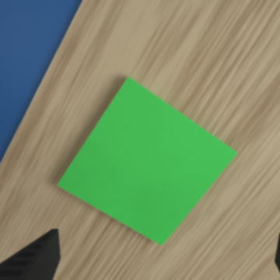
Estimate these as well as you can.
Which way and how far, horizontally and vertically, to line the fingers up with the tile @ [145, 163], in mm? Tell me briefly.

Roughly 12 millimeters to the left and 13 millimeters up.

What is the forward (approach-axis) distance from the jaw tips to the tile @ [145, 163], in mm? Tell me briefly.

Approx. 72 millimeters.

